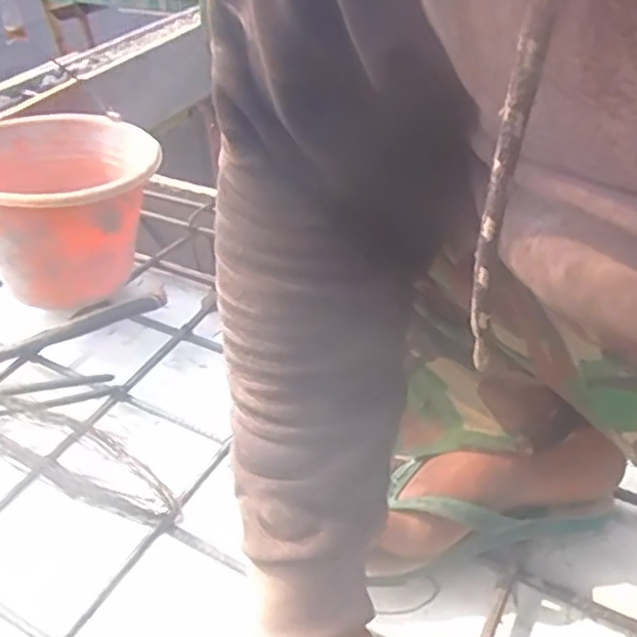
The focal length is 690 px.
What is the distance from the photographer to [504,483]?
1.792ft

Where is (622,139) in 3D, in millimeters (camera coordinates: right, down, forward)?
(80, -47, 187)

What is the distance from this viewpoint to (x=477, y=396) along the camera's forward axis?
54.7 cm

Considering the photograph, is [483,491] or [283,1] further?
[483,491]

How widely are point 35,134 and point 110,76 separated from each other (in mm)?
741

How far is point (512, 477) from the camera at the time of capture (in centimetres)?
54.7

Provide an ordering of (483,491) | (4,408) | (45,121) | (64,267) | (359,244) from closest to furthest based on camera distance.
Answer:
(359,244)
(483,491)
(4,408)
(64,267)
(45,121)

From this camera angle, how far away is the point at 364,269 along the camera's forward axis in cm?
33.8

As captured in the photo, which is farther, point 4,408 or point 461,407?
point 4,408

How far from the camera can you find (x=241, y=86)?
0.31 metres

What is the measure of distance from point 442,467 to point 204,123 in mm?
1639

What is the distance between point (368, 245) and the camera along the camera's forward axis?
0.34 metres

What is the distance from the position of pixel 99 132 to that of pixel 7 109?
610 millimetres

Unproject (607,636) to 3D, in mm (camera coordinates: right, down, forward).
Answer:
(218, 240, 535)

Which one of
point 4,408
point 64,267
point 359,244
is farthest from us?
point 64,267

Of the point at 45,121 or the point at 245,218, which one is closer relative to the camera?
the point at 245,218

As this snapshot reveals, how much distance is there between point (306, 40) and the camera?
0.911 feet

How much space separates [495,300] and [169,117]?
155.3 cm

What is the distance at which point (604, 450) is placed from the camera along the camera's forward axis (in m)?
0.58

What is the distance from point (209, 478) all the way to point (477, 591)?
0.26m

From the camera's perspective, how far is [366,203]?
32.5cm

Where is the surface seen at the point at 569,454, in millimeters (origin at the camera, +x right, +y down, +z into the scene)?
(202, 109, 568)

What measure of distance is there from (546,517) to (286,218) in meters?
0.40
